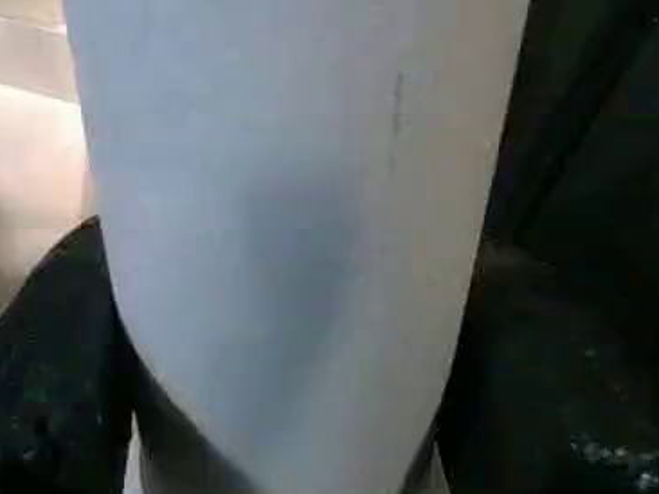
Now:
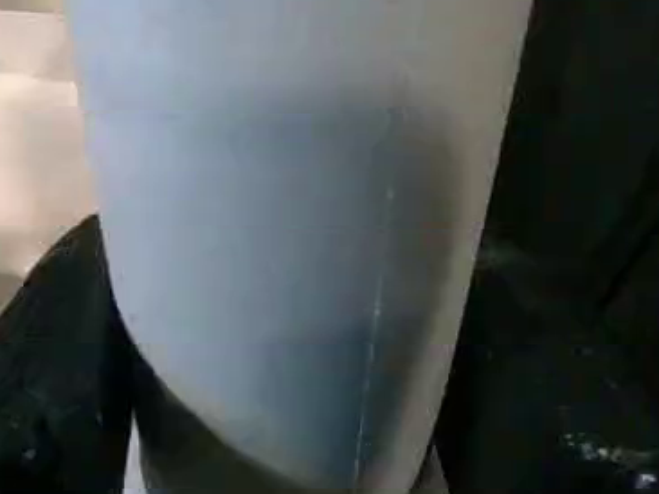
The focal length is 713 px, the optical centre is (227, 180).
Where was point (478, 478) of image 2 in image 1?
on the gripper
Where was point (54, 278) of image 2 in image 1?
on the gripper
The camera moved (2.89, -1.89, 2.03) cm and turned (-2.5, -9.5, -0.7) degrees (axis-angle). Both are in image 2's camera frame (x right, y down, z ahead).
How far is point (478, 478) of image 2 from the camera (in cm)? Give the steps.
Same point in image 1: it moves with the camera, so can't triangulate
Depth ~ 7.0 cm
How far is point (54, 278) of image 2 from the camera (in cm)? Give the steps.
Same point in image 1: it moves with the camera, so can't triangulate
Depth ~ 7.6 cm
